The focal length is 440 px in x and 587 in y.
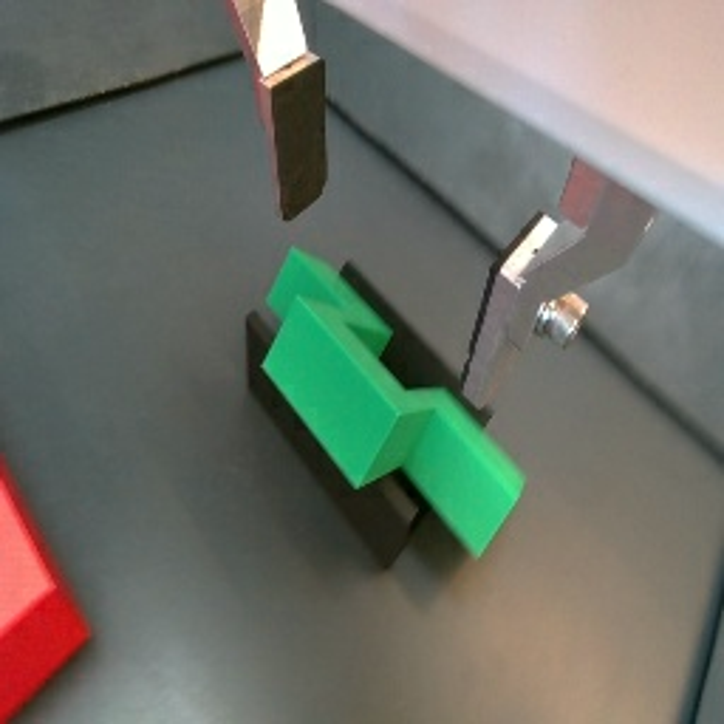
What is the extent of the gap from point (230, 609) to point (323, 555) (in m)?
0.051

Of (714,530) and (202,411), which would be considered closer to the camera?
(202,411)

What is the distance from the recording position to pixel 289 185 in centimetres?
15.3

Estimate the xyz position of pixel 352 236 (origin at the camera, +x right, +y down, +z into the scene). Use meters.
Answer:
(-0.001, -0.080, 0.368)

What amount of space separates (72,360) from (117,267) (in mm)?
65

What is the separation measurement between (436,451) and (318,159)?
0.121 metres

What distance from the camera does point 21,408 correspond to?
24.5cm

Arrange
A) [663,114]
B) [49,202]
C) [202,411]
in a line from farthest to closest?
[49,202]
[202,411]
[663,114]

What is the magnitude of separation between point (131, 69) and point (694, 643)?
0.535m

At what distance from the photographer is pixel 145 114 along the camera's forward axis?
1.313 feet

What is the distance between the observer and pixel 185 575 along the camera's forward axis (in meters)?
0.219

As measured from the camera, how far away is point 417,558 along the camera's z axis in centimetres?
24.4

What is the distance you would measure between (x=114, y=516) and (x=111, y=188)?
0.695 ft

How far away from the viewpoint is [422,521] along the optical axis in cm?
25.6

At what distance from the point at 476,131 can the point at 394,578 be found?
0.305 meters

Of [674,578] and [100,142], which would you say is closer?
[674,578]

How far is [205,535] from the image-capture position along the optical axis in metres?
0.230

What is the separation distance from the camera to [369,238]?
14.61 inches

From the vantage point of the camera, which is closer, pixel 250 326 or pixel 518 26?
pixel 518 26

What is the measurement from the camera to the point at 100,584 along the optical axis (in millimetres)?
210

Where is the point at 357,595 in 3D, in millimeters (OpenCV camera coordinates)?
(2, 90, 229)

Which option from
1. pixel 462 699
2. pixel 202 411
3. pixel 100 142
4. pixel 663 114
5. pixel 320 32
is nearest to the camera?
pixel 663 114

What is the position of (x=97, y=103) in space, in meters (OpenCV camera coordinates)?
(-0.231, -0.178, 0.396)
